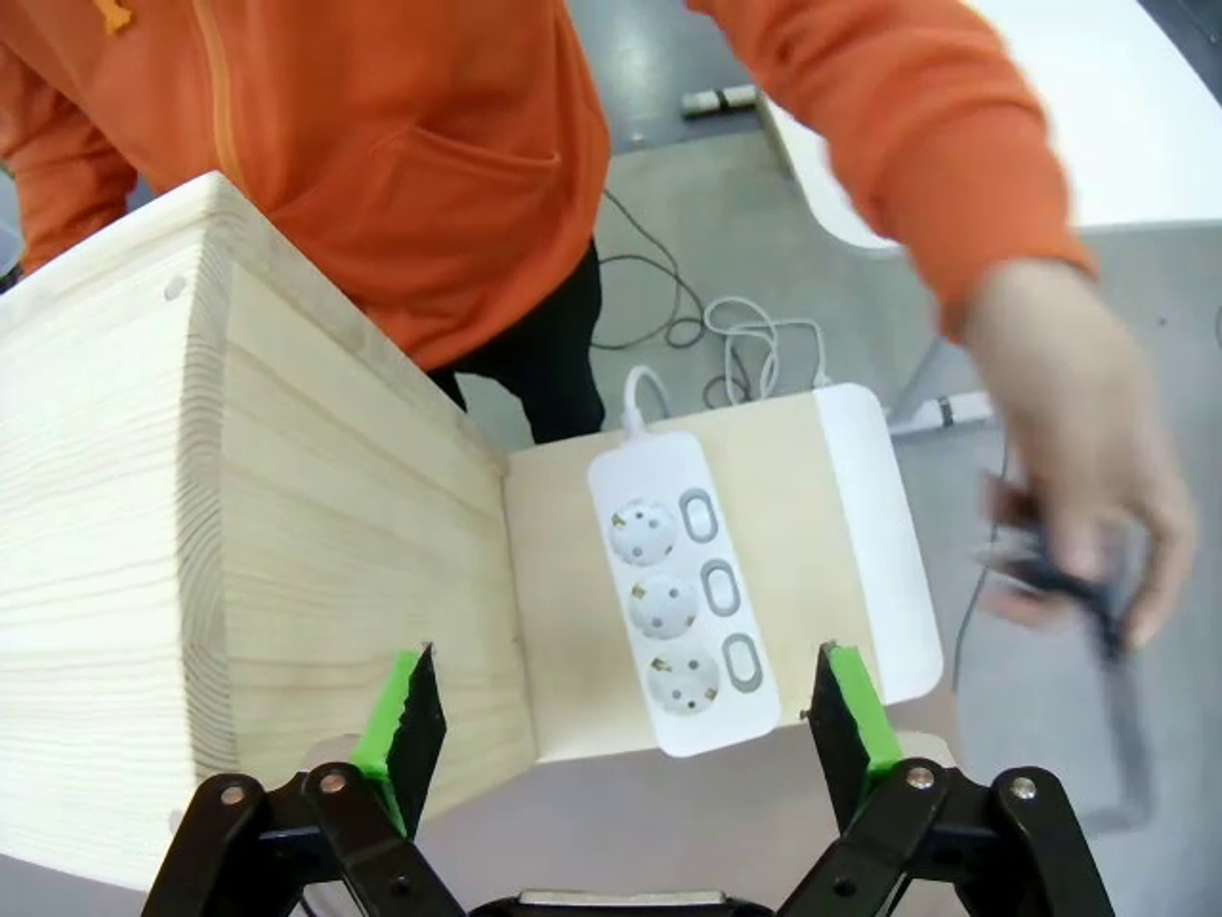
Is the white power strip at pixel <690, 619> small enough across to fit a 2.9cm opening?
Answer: No
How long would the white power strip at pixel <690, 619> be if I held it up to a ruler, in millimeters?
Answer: 177mm
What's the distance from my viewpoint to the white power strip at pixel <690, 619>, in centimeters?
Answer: 36.1cm
